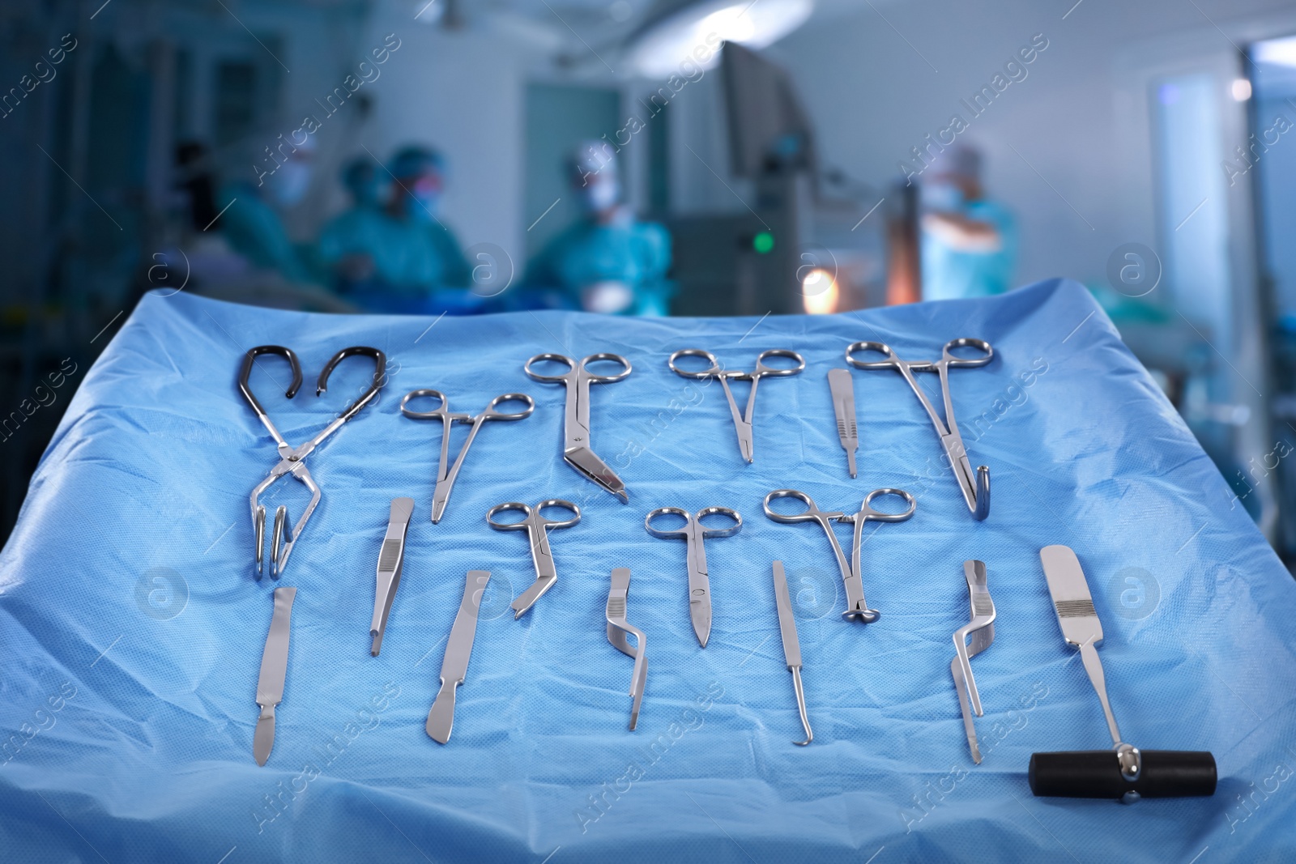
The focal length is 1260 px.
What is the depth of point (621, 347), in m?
0.944
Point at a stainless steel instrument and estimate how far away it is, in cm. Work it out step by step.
Pixel: (1124, 758)
Edges: (1043, 548), (1137, 799)
Apparent span = sqrt((1137 - 1043)**2 + (799 - 548)**2) = 268 px
True span ~ 13.6 cm
Depth = focal length * true span / apparent span = 1260 * 13.6 / 268 = 63.9 cm
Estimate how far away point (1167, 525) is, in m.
0.766
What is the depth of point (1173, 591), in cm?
73.7
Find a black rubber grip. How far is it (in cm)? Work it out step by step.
Pixel: (1111, 779)
Edges: (1029, 775), (1215, 773)
Apparent span = sqrt((1215 - 1029)**2 + (775 - 773)**2) = 186 px
True span ~ 9.3 cm
Depth = focal length * true span / apparent span = 1260 * 9.3 / 186 = 63.0 cm
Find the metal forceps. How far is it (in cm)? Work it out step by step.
Pixel: (296, 453)
Edges: (259, 578), (337, 352)
Apparent span = sqrt((337 - 259)**2 + (578 - 352)**2) = 239 px
True span ~ 15.7 cm
Depth = focal length * true span / apparent span = 1260 * 15.7 / 239 = 82.8 cm
